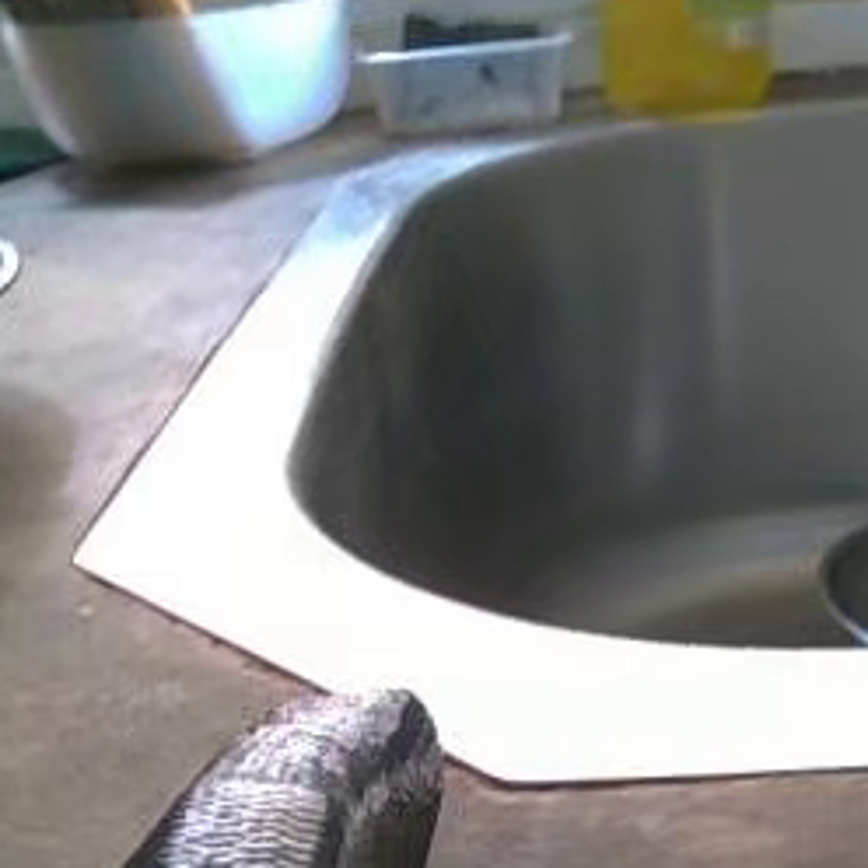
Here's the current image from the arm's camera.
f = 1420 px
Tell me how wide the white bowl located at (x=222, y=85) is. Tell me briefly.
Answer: Width-wise, the white bowl located at (x=222, y=85) comes in at 0.050 meters.
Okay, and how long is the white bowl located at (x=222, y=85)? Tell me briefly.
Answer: The real-world length of the white bowl located at (x=222, y=85) comes to approximately 0.121 meters.
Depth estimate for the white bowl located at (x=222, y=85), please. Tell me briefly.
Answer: Along the camera's viewing axis, the white bowl located at (x=222, y=85) is 0.524 meters out.
